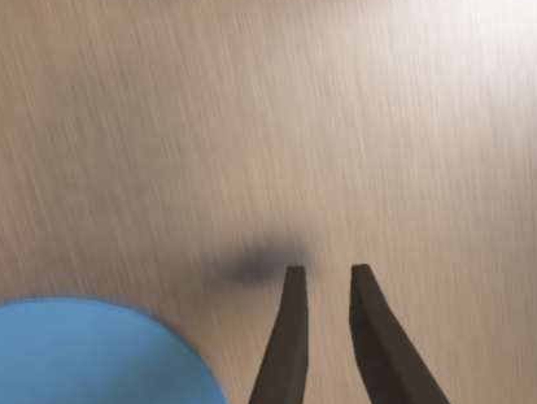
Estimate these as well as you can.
> Estimate how much forward motion is left before the fingertips draw level with the spot at pixel (x=101, y=244).
0.9 centimetres.
> For this image, determine the depth of the spot at pixel (x=282, y=250).
14.9 centimetres.
> What's the sideways correction so the jaws line up with the spot at pixel (x=101, y=244)?
5.9 centimetres left.
> From the wrist camera, does the spot at pixel (x=282, y=250) show up left or right of the gripper?
Left.
